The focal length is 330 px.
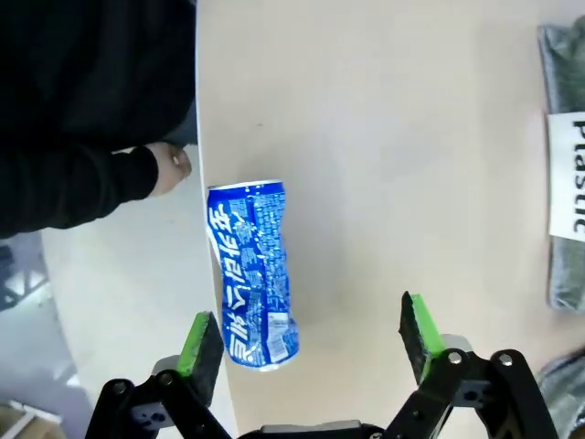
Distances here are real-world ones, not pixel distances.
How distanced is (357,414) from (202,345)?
8.71 inches

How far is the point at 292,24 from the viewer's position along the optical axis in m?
0.223

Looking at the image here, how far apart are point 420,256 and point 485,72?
16.5cm

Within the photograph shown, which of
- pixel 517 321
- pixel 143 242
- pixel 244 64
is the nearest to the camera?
pixel 244 64

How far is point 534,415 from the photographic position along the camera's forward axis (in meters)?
0.058

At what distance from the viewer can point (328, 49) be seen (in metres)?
0.226

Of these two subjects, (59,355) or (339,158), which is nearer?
(339,158)

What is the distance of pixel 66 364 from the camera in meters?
1.259

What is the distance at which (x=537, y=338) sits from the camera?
25.7 centimetres

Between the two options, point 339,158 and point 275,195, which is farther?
point 339,158

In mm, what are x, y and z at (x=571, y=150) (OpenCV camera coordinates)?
(234, -62, 202)

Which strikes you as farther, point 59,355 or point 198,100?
point 59,355

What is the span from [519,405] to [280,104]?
0.748ft

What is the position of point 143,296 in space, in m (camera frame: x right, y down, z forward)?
(-0.587, 0.281, 1.187)

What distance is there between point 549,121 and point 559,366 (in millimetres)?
258

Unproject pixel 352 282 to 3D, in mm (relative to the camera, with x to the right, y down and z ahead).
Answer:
(46, 44, 251)

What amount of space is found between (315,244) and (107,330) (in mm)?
1338

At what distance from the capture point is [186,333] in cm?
120.5

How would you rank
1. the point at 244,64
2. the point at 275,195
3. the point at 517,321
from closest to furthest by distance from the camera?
the point at 275,195 < the point at 244,64 < the point at 517,321

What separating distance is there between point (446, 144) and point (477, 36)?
0.107m

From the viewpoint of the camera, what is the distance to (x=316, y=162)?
238 millimetres

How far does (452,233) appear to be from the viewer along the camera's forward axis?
0.799ft

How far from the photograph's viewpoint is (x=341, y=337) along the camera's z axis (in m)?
0.257
